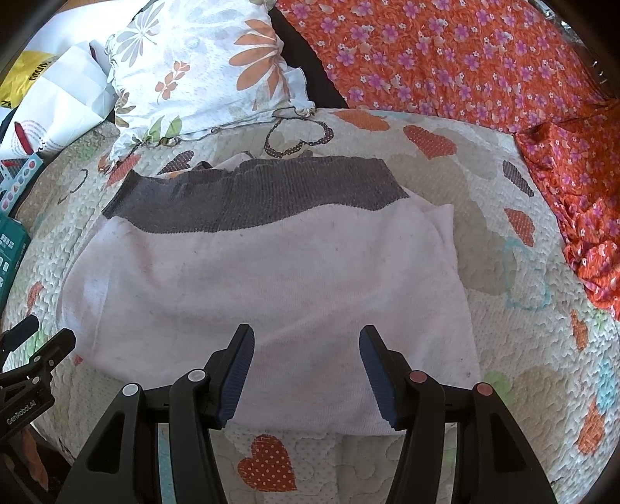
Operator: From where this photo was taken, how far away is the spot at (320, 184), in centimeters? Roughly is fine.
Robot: approx. 22 cm
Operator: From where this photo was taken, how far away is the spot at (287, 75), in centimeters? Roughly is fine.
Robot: approx. 32 cm
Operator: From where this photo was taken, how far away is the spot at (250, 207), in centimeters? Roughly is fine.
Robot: approx. 22 cm
